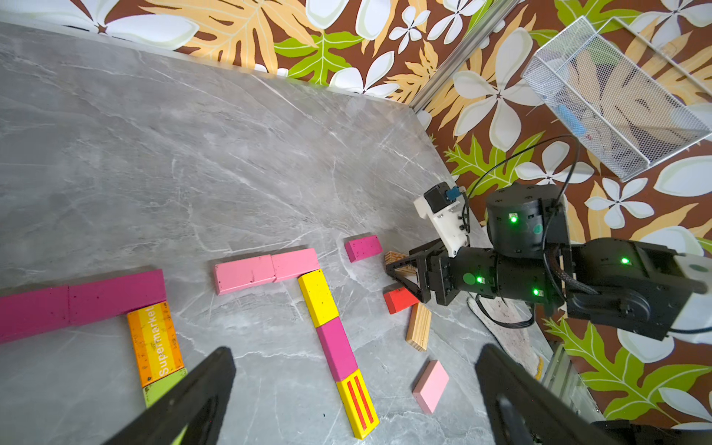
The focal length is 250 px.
Q1. Does the outer pink block at x=428, y=390 measure less than 2 centimetres from side to side? Yes or no?
A1. no

Q2. Between the magenta block at x=364, y=247 and the yellow block at x=312, y=282, which is at greater depth?
A2. the magenta block

